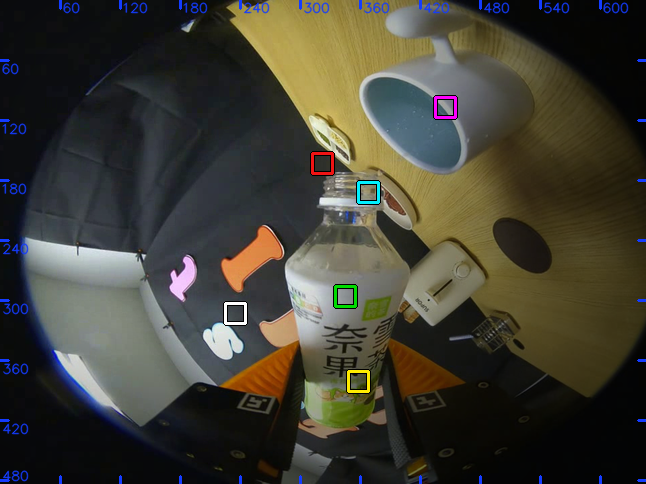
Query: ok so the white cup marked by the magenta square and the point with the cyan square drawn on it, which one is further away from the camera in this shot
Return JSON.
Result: {"value": "point with the cyan square drawn on it"}
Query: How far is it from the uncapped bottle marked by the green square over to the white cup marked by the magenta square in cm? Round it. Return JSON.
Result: {"value_cm": 10}
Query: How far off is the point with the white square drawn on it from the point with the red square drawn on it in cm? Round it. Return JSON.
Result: {"value_cm": 79}
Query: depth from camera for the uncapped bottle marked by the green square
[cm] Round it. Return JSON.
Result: {"value_cm": 8}
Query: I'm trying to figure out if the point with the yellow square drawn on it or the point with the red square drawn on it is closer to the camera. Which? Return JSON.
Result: {"value": "point with the yellow square drawn on it"}
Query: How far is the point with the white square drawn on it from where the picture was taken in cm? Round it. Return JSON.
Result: {"value_cm": 85}
